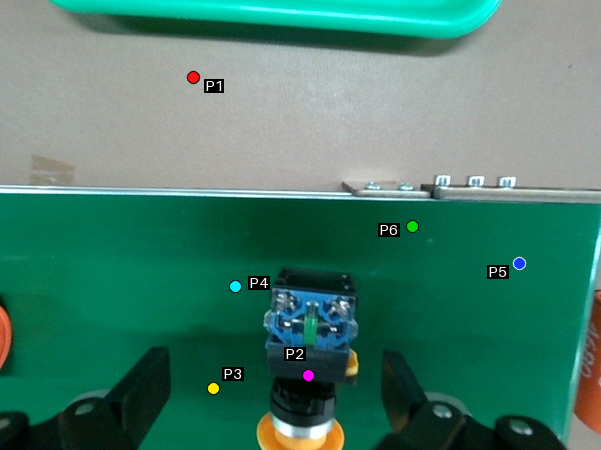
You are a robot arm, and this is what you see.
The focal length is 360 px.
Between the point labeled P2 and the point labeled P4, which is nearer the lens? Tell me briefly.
Looks like the point labeled P2.

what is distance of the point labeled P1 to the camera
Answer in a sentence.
I'd say 0.220 m.

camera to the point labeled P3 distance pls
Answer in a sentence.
It's roughly 0.177 m from the lens.

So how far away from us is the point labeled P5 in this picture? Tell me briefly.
Estimated at 0.160 m.

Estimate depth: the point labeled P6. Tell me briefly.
0.158 m or so.

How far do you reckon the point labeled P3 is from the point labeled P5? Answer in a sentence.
I'd say 0.154 m.

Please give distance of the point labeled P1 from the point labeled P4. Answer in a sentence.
My estimate is 0.134 m.

